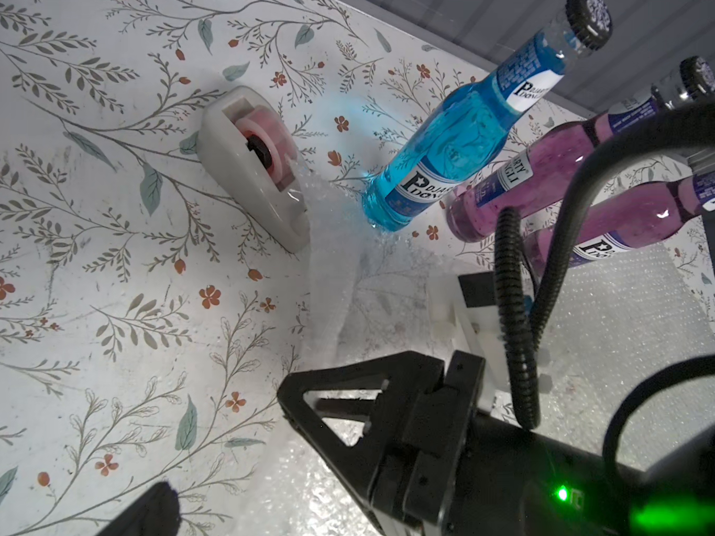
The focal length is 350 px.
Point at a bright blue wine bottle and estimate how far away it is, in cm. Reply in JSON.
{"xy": [459, 138], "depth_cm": 23.8}
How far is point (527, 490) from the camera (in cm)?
9.2
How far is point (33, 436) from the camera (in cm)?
22.0
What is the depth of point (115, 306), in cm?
25.1
